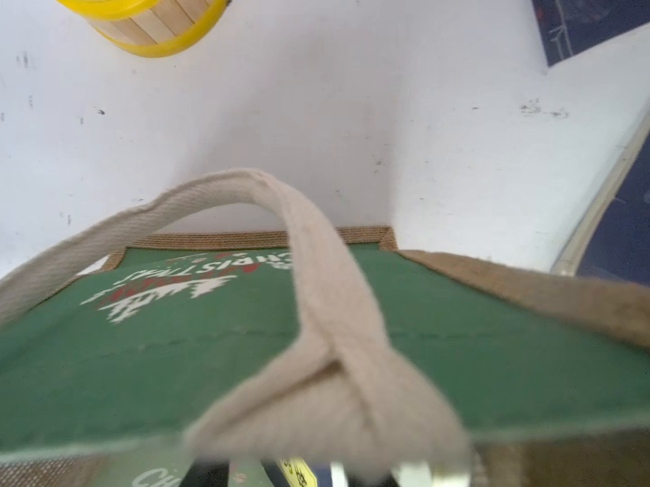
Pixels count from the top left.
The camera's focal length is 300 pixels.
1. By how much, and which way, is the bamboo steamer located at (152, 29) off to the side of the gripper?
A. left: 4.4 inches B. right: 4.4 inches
A.
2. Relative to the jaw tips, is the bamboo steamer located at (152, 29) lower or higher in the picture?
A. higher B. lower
A.
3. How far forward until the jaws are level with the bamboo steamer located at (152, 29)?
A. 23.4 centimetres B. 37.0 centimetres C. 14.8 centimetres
A.
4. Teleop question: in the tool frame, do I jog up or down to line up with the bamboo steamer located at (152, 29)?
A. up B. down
A.
